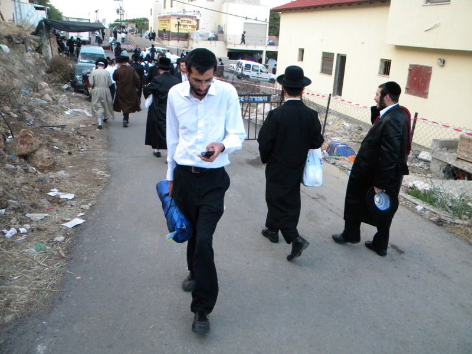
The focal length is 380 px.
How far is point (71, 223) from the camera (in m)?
4.299
